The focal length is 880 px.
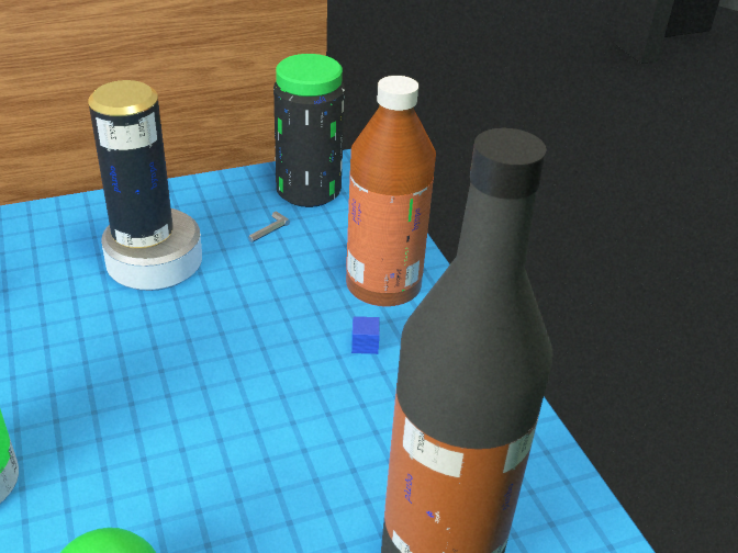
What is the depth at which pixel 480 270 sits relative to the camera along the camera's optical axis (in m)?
0.397

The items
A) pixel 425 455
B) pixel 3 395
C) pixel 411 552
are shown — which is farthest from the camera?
pixel 3 395

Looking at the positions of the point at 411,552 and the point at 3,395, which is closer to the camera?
the point at 411,552

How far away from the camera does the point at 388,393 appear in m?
0.669

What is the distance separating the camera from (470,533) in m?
0.484

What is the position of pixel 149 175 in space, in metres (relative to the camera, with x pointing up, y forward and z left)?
(0.081, 0.694, 0.175)

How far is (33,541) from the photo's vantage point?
1.814ft

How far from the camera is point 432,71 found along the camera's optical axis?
2786mm

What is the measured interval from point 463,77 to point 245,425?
228.4cm

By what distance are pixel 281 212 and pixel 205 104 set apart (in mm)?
262

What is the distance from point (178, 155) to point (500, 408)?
0.742 metres

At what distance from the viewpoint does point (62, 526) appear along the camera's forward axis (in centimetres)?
56.3

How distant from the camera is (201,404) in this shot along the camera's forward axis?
651 millimetres

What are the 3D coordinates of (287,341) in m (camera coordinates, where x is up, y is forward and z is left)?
(-0.053, 0.708, 0.066)

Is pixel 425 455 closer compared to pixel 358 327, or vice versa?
pixel 425 455

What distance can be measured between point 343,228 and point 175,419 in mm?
272

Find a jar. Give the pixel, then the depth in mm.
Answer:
(309, 128), 795 mm

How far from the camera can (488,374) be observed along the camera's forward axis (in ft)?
1.352

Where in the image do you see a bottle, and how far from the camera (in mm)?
[472, 370], 412 mm
